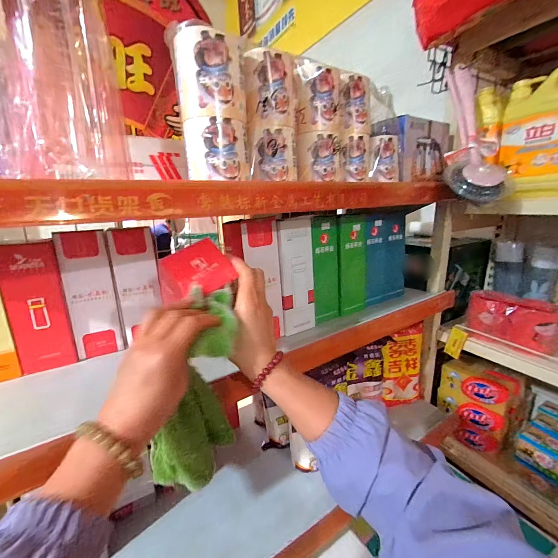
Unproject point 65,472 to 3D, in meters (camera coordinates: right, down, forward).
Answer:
(-0.159, 0.145, 0.213)

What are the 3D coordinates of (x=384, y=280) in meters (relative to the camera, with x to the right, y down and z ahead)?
(0.258, 0.004, 0.700)

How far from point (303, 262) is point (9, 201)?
398mm

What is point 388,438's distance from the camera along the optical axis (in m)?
0.28

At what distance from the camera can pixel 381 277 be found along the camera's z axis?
69.4 cm

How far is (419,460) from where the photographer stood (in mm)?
275

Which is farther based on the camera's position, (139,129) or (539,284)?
(539,284)

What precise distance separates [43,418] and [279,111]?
0.49m

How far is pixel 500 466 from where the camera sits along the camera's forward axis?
740mm

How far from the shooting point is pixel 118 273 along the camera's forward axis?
488mm

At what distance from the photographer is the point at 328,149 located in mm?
435

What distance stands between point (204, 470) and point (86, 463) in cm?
15.0

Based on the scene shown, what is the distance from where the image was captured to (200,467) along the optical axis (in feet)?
1.06

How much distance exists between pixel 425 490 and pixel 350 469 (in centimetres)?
6.6

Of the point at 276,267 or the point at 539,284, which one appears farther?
the point at 539,284

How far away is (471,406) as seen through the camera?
0.80 m

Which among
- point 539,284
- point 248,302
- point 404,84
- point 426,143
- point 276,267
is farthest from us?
point 404,84

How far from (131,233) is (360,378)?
0.60 metres

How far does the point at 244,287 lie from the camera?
338mm

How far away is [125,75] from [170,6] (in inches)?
5.42

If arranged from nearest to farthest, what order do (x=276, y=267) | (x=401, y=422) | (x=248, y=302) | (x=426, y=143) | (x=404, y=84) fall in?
(x=248, y=302) → (x=276, y=267) → (x=426, y=143) → (x=401, y=422) → (x=404, y=84)

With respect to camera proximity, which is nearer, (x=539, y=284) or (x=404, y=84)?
(x=539, y=284)

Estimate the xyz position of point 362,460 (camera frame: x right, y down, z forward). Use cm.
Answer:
(8.1, 17.6, 27.7)
